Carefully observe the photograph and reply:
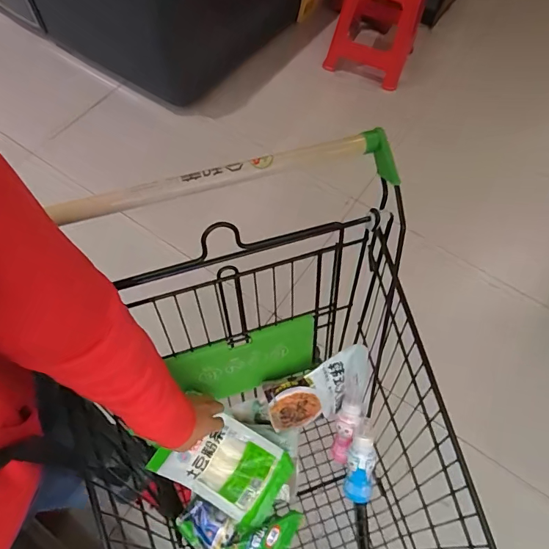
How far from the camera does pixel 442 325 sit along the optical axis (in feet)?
5.96

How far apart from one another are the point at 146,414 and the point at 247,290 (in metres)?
0.21

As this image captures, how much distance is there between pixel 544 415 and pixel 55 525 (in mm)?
1702

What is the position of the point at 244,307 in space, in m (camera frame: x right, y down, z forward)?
(-0.046, 0.050, 0.620)

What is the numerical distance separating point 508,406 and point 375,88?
149.8cm

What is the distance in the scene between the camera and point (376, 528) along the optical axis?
0.79m

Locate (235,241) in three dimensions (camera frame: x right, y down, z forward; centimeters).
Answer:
(-5.0, -4.1, 52.2)

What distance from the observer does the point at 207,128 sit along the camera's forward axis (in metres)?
1.76

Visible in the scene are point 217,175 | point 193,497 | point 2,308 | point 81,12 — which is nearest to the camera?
point 2,308

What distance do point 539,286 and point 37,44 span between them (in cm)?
241.0

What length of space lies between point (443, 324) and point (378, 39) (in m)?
1.38

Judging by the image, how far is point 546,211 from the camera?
1.68 metres

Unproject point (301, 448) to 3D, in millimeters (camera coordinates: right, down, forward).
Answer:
(55, 363, 868)

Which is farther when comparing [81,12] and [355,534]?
[81,12]

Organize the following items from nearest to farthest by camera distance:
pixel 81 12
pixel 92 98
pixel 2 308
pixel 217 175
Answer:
pixel 2 308
pixel 217 175
pixel 81 12
pixel 92 98

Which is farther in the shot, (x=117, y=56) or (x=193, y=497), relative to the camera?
(x=117, y=56)

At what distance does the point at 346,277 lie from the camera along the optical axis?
0.66 metres

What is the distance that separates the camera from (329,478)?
0.84 m

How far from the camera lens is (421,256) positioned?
5.754ft

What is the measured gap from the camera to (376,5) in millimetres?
2031

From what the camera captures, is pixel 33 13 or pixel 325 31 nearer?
pixel 33 13

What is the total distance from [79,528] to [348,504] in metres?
0.68

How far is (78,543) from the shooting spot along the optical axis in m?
0.98
